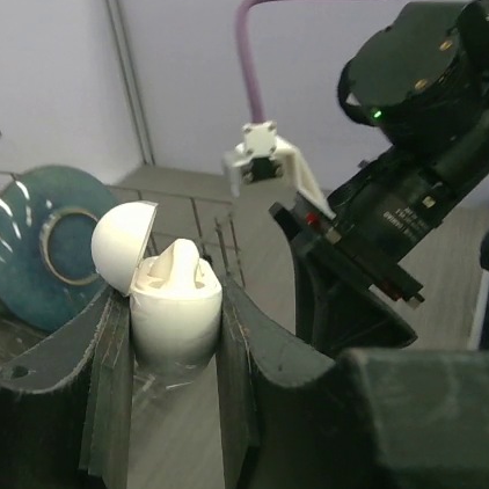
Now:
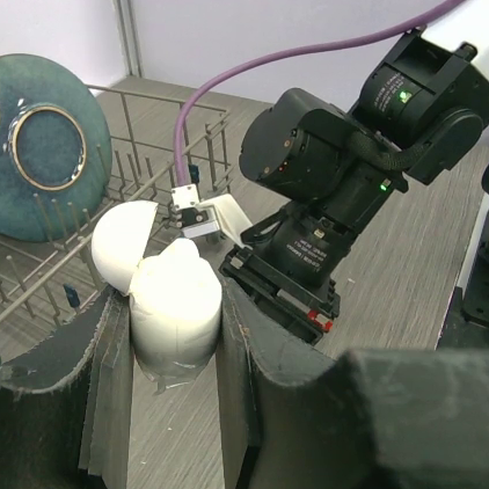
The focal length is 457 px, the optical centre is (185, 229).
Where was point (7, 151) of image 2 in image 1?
[39, 252]
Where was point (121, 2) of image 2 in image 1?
[132, 102]
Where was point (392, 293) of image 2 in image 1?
hidden
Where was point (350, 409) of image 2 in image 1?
on the gripper
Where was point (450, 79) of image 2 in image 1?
moved
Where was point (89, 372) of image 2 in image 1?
on the gripper
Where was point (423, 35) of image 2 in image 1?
moved
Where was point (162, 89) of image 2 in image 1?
[175, 176]
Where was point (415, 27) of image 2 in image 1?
moved
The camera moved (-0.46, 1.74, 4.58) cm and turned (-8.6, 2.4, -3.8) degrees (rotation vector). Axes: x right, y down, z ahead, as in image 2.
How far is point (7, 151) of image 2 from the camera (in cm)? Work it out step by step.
Match in image 1: (39, 252)
Lens distortion: small
Without the rotation = (39, 252) rotated by (8.6, -2.4, 3.8) degrees = (18, 173)
Shift in y = 173 - 151 = 22 px
Pixels from centre = 173 - 229 = -56 px
Depth = (focal length * move down - pixels from centre * move ahead) / shift = (457 * 1.74 - (-56) * 4.58) / 22 = (795.18 - (-256.48)) / 22 = 1051.66 / 22 = 47.8 cm
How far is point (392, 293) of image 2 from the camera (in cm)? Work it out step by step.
Match in image 1: hidden, so can't triangulate
Estimated depth: about 47.8 cm
